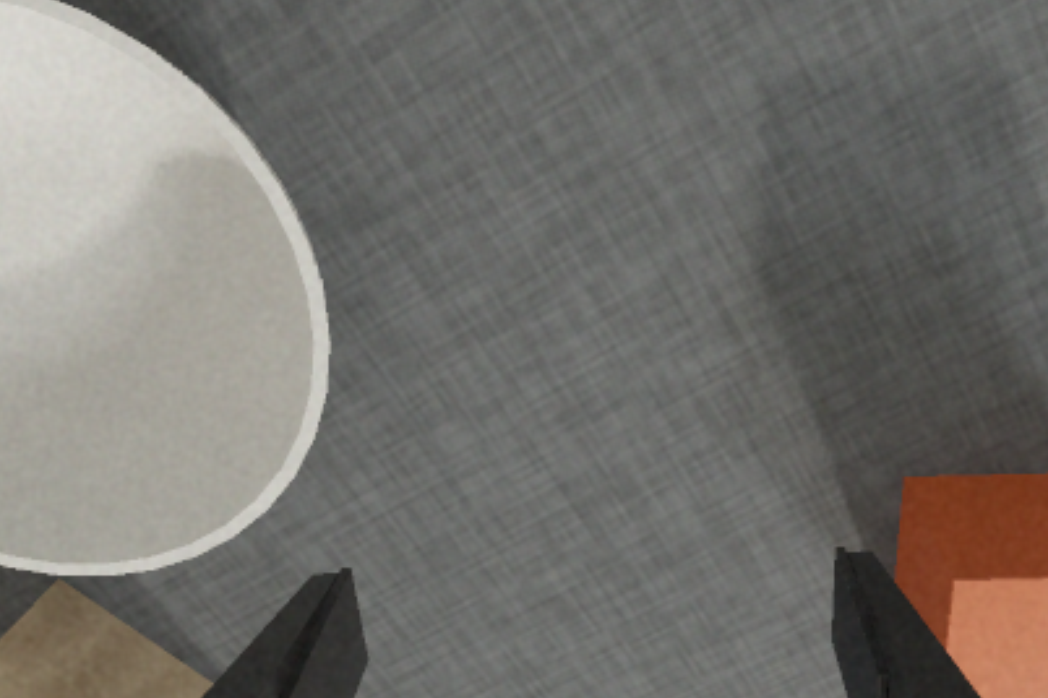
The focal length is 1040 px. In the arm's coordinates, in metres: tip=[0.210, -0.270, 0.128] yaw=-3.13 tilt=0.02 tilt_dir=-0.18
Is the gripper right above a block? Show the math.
Block: pixel (1044, 597)
Going straight down, the gripper lands at: (617, 386)
Offset right in the picture: about 0.088 m
Offset up in the picture: about -0.030 m
Picture right, in the arm's axes = (cos(yaw), sin(yaw)) = (cos(-3.13), sin(-3.13)) = (-1.000, -0.012)
Picture up, in the arm's axes = (-sin(yaw), cos(yaw)) = (0.012, -1.000)
Move = offset right * picture right + offset up * picture up = 0.088 * (-1.000, -0.012) + (-0.030) * (0.012, -1.000) = (-0.088, 0.029) m
Target = tip + move = (0.210, -0.270) + (-0.088, 0.029) = (0.122, -0.241) m
Distance to move = sqrt((-0.088)^2 + 0.029^2) = 0.093 m
Lined up (within 0.02 m)? 0.093 >= 0.02, so no
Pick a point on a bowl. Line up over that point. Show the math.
Bowl: pixel (16, 277)
Going straight down, the gripper lands at: (617, 386)
Offset right in the picture: about -0.128 m
Offset up in the picture: about 0.031 m
Picture right, in the arm's axes = (cos(yaw), sin(yaw)) = (cos(-3.13), sin(-3.13)) = (-1.000, -0.012)
Picture up, in the arm's axes = (-sin(yaw), cos(yaw)) = (0.012, -1.000)
Move = offset right * picture right + offset up * picture up = -0.128 * (-1.000, -0.012) + 0.031 * (0.012, -1.000) = (0.128, -0.029) m
Target = tip + move = (0.210, -0.270) + (0.128, -0.029) = (0.338, -0.299) m
Distance to move = sqrt(0.128^2 + (-0.029)^2) = 0.131 m
Lined up before moving (within 0.02 m)? 0.131 >= 0.02, so no
